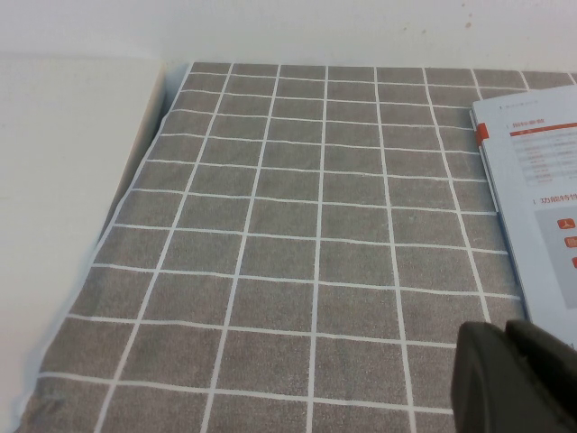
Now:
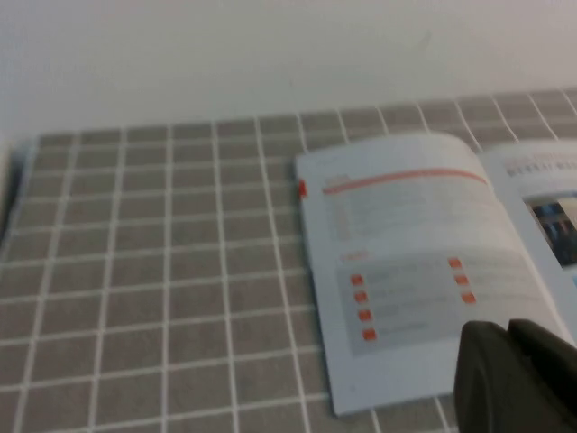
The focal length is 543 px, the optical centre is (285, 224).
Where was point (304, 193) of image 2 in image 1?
[485, 135]
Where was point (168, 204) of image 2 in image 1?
[323, 132]
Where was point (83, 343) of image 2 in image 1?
[226, 241]
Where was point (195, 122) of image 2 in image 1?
[355, 66]
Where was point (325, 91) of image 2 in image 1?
[509, 46]
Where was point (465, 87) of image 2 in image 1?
out of view
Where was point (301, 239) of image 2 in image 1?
[483, 180]
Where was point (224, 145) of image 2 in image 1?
[388, 89]
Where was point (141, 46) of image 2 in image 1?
out of view
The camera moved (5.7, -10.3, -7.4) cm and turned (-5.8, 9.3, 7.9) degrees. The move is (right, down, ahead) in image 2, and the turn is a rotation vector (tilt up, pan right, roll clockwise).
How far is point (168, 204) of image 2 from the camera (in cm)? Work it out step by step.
In image 1: (323, 132)
Lens distortion: small
With the camera's turn undone = (323, 132) rotated by (5.8, -9.3, -7.9) degrees = (217, 76)
Shift in y = 76 - 204 = -128 px
Pixels from centre = 76 - 224 = -148 px
Depth = (focal length × move down - pixels from centre × move ahead) / shift = (543 × (-10.3) - (-148) × (-7.4)) / (-128) = (-5592.9 - 1095.2) / (-128) = -6688.1 / (-128) = 52.3 cm
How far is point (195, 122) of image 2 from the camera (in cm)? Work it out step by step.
In image 1: (355, 66)
Lens distortion: small
With the camera's turn undone = (355, 66) rotated by (5.8, -9.3, -7.9) degrees = (241, 3)
Shift in y = 3 - 122 = -119 px
Pixels from centre = 3 - 224 = -221 px
Depth = (focal length × move down - pixels from centre × move ahead) / shift = (543 × (-10.3) - (-221) × (-7.4)) / (-119) = (-5592.9 - 1635.4) / (-119) = -7228.3 / (-119) = 60.7 cm
